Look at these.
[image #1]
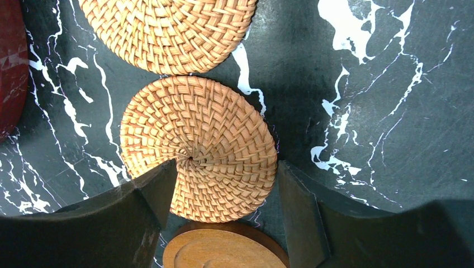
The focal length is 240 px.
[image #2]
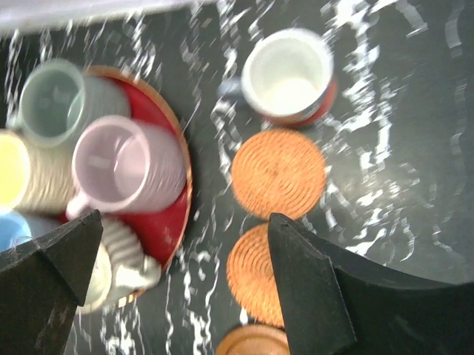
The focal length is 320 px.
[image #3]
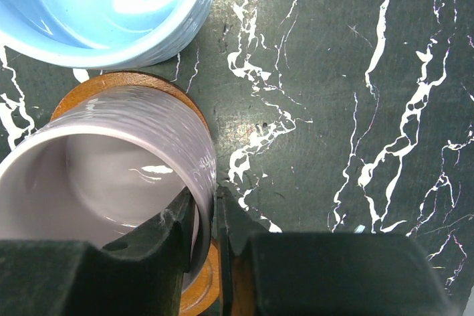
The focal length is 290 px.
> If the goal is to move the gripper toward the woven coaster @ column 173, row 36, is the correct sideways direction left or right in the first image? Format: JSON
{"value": "left"}
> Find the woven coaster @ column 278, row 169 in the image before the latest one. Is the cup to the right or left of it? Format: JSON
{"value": "left"}
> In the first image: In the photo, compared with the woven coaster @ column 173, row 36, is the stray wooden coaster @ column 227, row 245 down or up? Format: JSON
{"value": "down"}
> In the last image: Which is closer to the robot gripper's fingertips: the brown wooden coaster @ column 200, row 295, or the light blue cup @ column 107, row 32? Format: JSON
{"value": "light blue cup"}
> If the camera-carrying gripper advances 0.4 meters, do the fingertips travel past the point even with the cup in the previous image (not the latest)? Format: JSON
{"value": true}
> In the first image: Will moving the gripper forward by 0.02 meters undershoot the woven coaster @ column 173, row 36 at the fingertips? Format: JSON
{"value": true}
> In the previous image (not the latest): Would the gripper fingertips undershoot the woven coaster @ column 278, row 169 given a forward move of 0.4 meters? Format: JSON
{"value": false}
